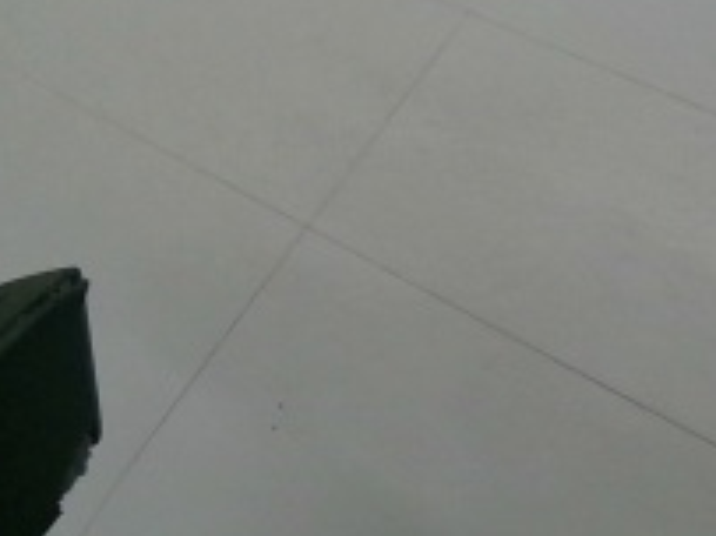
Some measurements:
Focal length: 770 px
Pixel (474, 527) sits 18.0 cm from the camera.
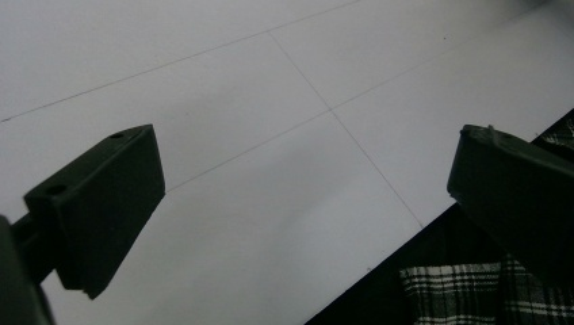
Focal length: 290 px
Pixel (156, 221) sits 17.1 cm from the camera.
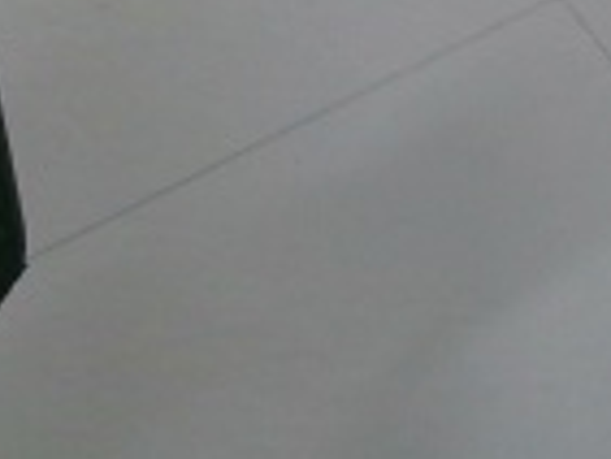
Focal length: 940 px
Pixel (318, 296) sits 18.8 cm from the camera.
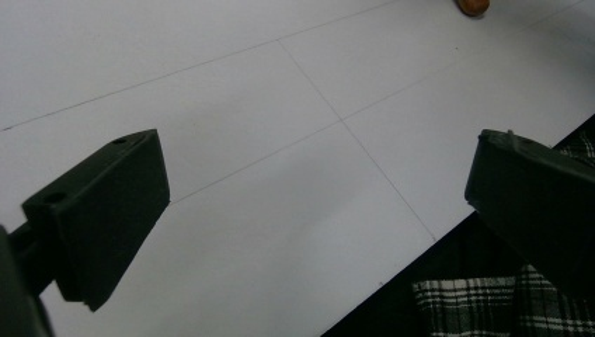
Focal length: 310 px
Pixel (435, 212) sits 21.1 cm from the camera.
